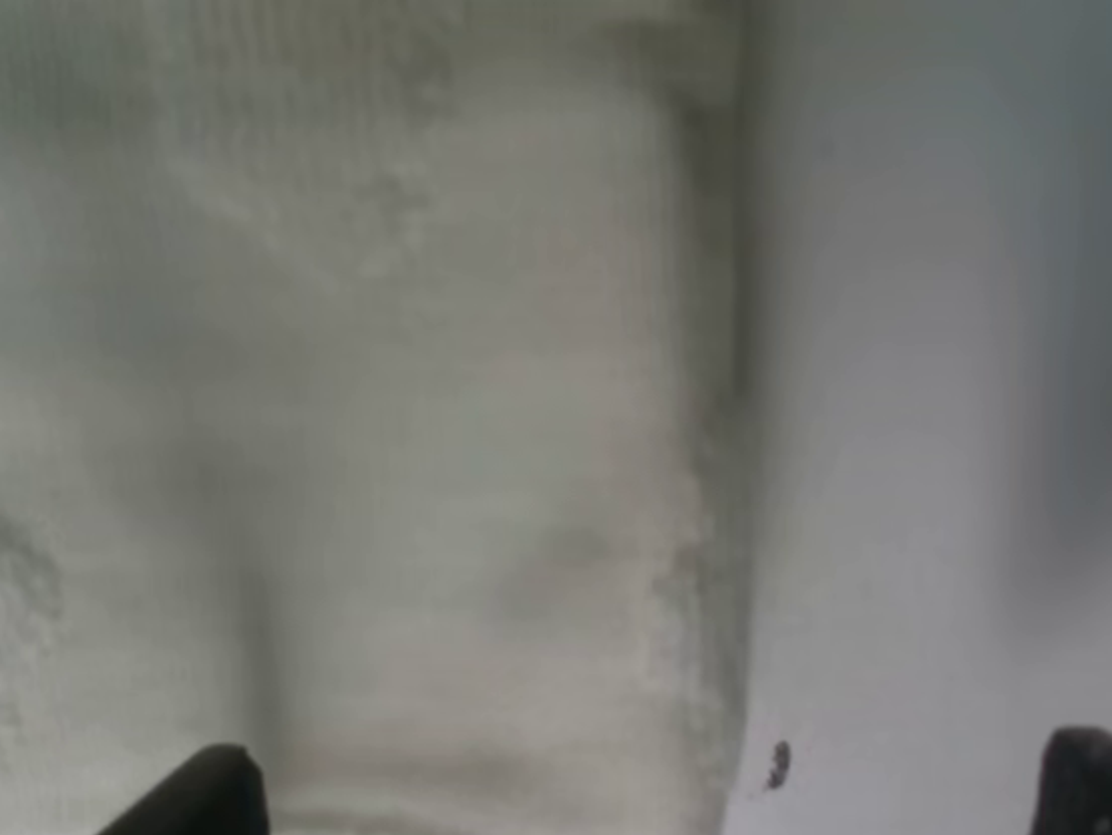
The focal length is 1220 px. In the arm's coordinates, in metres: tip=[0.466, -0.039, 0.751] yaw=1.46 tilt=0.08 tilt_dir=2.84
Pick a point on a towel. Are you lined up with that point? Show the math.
Towel: at (346, 413)
Spot straight below the gripper: (633, 761)
Gap right in the picture ≈ -0.028 m
Gap up in the picture ≈ 0.037 m
Picture right, in the arm's axes = (cos(yaw), sin(yaw)) = (cos(1.46), sin(1.46)) = (0.111, 0.994)
Picture up, in the arm's axes = (-sin(yaw), cos(yaw)) = (-0.994, 0.111)
Move = gap right * picture right + gap up * picture up = -0.028 * (0.111, 0.994) + 0.037 * (-0.994, 0.111) = (-0.040, -0.024) m
New position = tip + move = (0.466, -0.039) + (-0.040, -0.024) = (0.426, -0.063) m
Distance to move = sqrt((-0.040)^2 + (-0.024)^2) = 0.047 m
Lined up (within 0.02 m)? 0.047 >= 0.02, so no
